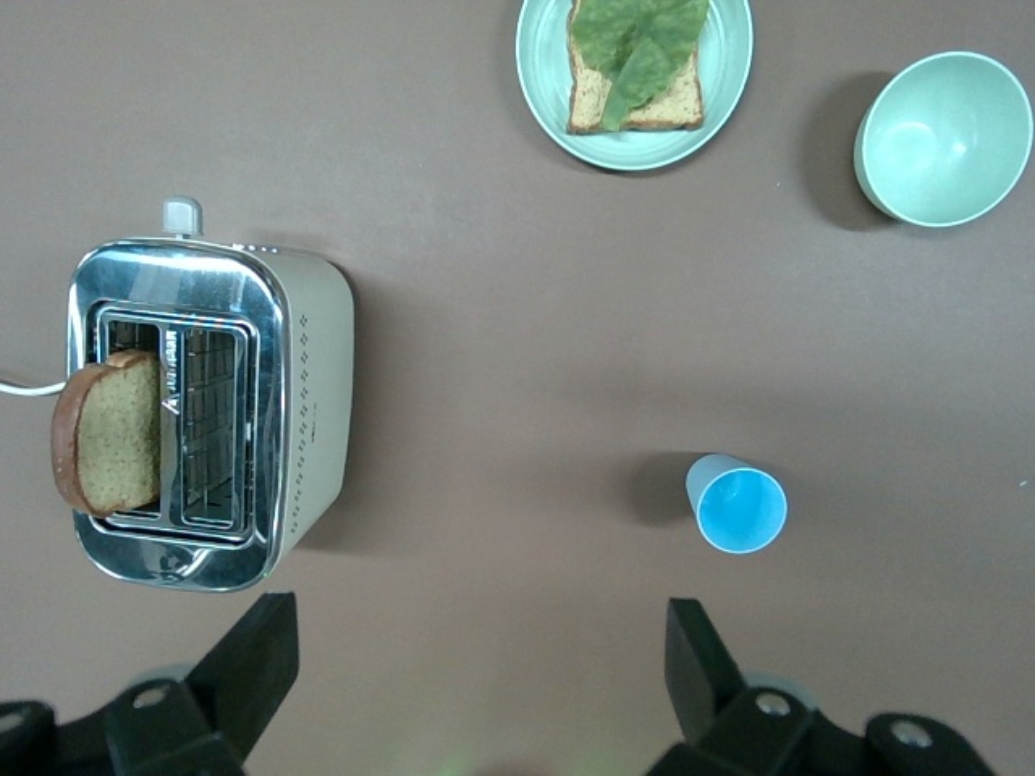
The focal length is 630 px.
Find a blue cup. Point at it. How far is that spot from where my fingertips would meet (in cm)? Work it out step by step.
Where the fingertips would meet: at (483, 631), depth ≈ 16.4 cm
Blue cup: at (738, 501), depth ≈ 59.0 cm
Forward = object depth - fingertip depth = 59.0 - 16.4 = 42.6 cm
Right of the fingertips ≈ 21.4 cm
Down from the fingertips ≈ 3.9 cm
Straight-line distance = √(forward² + right² + down²) = √(42.6² + 21.4² + 3.9²) = 47.8 cm
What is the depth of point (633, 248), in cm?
58.0
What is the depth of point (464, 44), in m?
0.551
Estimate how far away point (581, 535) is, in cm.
63.2
